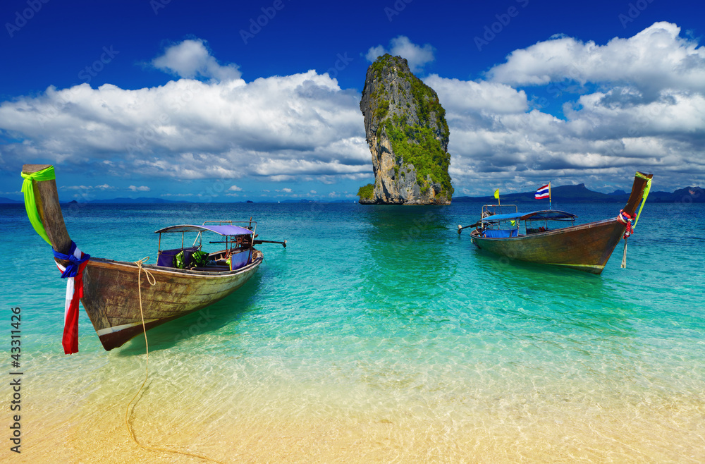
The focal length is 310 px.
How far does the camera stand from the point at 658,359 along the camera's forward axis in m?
6.83

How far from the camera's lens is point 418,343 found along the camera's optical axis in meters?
7.79

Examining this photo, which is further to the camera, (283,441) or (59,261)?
(59,261)

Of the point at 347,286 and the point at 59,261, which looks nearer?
the point at 59,261

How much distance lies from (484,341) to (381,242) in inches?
730

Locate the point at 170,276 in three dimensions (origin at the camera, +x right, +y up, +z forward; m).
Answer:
(-4.29, -1.05, 7.30)

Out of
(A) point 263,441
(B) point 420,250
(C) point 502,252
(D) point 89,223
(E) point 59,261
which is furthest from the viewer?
(D) point 89,223

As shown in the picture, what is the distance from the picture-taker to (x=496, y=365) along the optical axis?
6.68 m

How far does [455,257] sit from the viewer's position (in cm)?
1964

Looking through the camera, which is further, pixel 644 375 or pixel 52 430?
pixel 644 375

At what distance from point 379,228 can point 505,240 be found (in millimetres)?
21904

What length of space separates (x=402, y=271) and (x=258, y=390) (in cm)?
1090

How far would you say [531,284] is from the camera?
1309 centimetres

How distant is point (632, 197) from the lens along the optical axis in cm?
1163

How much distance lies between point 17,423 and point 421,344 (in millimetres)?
7559

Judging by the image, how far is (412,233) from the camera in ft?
105

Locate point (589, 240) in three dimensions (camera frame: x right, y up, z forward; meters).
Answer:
(10.52, -0.39, 13.76)

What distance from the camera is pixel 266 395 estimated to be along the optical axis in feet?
18.8

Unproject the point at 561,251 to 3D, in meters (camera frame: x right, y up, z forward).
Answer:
(9.88, -0.92, 14.66)

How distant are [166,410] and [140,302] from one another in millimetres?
2642

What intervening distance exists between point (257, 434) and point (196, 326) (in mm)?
5120

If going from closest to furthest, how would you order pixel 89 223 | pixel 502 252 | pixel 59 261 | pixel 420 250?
1. pixel 59 261
2. pixel 502 252
3. pixel 420 250
4. pixel 89 223

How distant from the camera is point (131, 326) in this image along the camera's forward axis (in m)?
7.02
